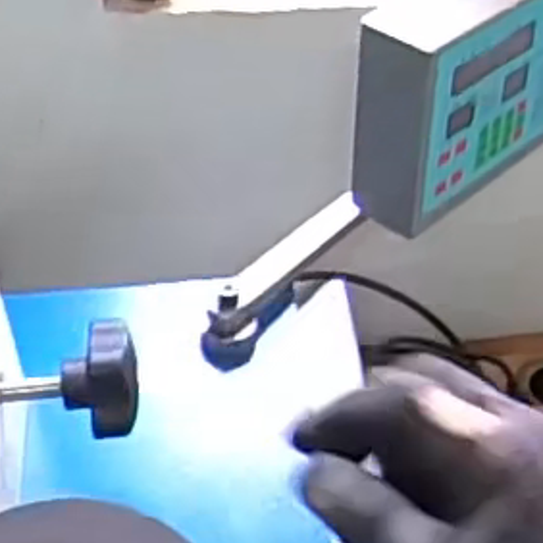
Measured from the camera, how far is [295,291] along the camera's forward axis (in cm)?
79.9

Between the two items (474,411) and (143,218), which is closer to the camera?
(474,411)

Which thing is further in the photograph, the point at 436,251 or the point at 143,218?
the point at 436,251

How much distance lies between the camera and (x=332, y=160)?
0.821 meters

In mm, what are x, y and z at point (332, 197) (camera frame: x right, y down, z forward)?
(44, -54, 821)

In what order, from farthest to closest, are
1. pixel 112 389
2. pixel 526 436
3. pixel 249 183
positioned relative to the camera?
pixel 249 183, pixel 112 389, pixel 526 436

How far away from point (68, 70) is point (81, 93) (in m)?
0.021

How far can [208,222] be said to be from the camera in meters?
0.891

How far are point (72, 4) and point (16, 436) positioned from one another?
358 mm

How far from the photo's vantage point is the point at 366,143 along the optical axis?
0.753 metres

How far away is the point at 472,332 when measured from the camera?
3.463 ft

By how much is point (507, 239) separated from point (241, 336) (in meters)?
0.366

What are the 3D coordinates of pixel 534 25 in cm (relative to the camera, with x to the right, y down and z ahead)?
(17.9, -16.7, 75.6)

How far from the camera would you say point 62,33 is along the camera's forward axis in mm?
910

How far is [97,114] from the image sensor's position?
91.7 centimetres

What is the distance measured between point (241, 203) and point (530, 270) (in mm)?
307

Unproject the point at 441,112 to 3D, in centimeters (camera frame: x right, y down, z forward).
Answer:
(10.7, -9.9, 70.4)

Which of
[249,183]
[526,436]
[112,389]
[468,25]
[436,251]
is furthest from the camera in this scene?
[436,251]

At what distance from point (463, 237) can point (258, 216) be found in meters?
0.254

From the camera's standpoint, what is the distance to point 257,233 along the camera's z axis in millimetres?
867

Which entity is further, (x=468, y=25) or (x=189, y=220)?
(x=189, y=220)

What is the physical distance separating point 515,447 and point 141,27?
1.988ft

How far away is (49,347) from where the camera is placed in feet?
2.710
